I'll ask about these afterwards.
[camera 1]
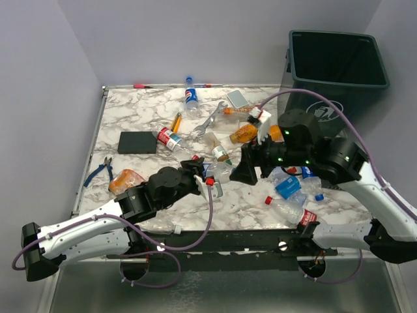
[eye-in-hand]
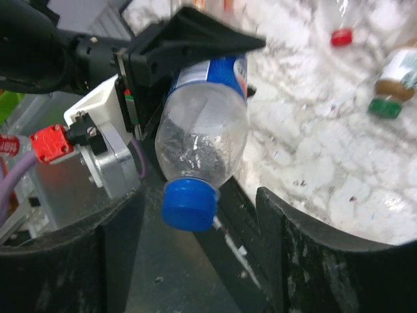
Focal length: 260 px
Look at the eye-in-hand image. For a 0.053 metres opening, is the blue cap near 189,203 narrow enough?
Yes
